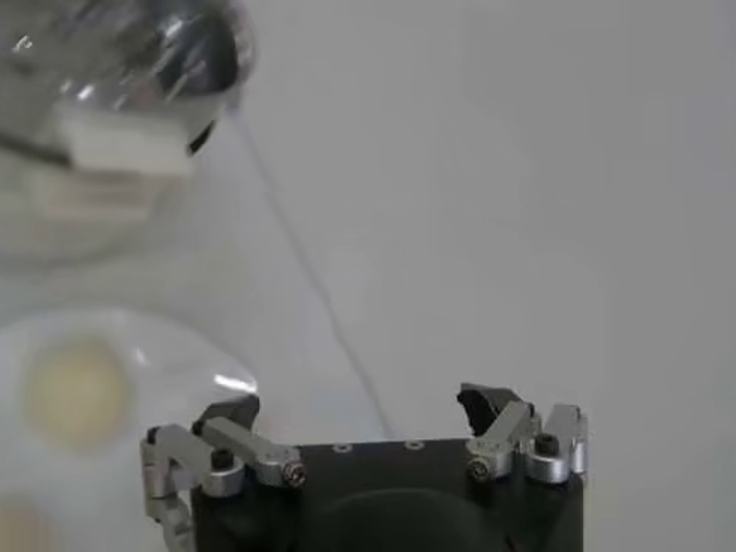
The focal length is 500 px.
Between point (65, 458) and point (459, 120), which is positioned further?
point (459, 120)

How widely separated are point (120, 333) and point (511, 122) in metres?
0.418

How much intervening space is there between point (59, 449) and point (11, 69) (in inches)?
10.50

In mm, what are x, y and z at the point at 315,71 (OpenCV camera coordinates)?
(-67, -259, 627)

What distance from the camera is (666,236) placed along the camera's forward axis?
41.7 centimetres

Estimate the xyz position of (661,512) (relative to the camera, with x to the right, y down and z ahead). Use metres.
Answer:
(0.253, 0.204, 0.436)

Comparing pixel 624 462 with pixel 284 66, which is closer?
pixel 624 462

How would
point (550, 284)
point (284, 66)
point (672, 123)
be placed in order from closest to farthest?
1. point (672, 123)
2. point (550, 284)
3. point (284, 66)

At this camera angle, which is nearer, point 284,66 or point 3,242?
point 3,242

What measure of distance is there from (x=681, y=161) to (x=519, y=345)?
0.684 feet

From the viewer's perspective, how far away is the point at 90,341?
0.413 m

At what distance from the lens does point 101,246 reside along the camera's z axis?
1.578ft

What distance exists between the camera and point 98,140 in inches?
11.89

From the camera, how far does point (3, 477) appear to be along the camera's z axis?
0.321 m

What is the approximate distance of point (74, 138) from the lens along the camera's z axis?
0.954 feet

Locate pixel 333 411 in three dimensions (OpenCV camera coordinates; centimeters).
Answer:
(-4.2, 16.2, 58.5)

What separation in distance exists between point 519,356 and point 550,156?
19.2cm

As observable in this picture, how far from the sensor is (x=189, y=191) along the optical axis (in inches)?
24.48

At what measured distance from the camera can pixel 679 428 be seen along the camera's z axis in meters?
0.422

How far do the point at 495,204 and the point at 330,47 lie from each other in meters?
0.290

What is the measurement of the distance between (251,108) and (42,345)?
45.9 centimetres

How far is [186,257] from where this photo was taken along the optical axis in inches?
21.95

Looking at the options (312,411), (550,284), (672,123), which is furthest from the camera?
(312,411)
